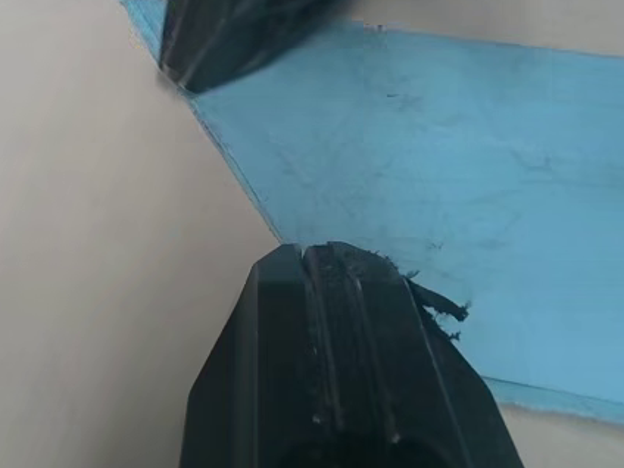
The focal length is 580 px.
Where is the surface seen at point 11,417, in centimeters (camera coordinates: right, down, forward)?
(-4.5, 2.7, 8.4)

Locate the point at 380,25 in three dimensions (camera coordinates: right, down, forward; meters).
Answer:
(0.014, -0.043, 0.120)

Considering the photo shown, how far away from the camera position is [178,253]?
0.325ft

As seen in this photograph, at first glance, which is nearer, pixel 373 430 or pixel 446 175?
pixel 373 430

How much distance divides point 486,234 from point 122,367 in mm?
64

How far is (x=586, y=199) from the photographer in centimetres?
10.5

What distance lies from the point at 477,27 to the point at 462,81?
0.052ft

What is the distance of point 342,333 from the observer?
0.066 meters

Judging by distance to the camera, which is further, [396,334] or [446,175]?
[446,175]

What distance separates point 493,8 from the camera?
125mm

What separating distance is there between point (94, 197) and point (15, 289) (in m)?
0.021

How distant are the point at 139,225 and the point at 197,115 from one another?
0.025m

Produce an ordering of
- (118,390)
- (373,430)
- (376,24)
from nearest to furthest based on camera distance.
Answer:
(373,430)
(118,390)
(376,24)

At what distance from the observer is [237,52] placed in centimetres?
10.5

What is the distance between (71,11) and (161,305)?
0.069 metres

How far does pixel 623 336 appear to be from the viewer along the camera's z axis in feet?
0.307

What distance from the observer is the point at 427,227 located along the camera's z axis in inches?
4.05

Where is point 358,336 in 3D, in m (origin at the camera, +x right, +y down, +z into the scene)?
(0.005, 0.011, 0.066)

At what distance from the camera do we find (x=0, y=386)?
8.6 centimetres

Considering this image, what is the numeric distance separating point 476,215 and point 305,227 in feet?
0.100

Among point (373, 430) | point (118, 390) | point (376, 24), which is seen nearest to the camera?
point (373, 430)

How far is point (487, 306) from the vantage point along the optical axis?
0.316ft

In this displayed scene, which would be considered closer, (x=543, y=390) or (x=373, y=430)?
(x=373, y=430)
